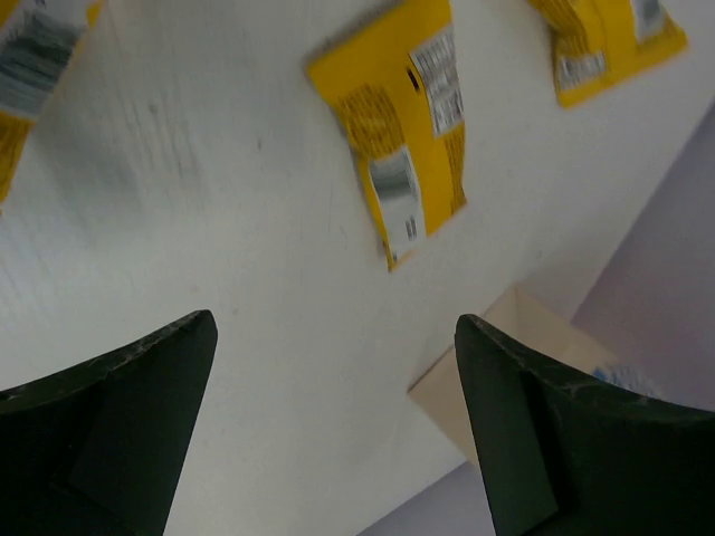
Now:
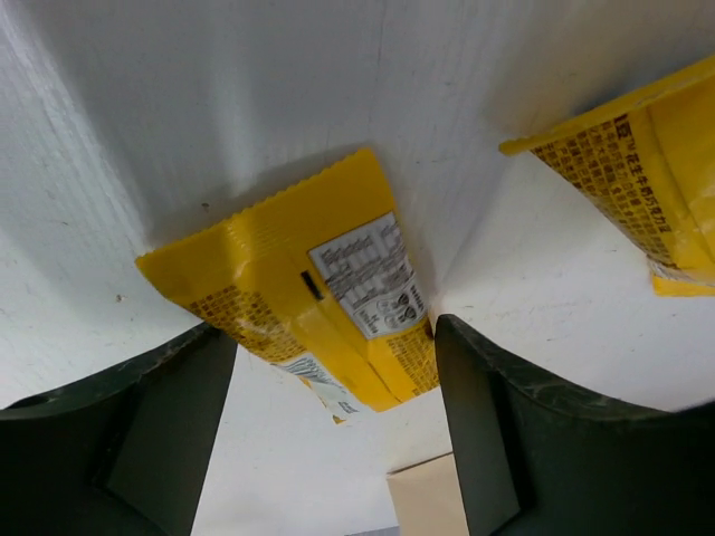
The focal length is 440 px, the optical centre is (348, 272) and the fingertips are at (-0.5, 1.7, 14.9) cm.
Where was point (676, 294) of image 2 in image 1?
[576, 102]
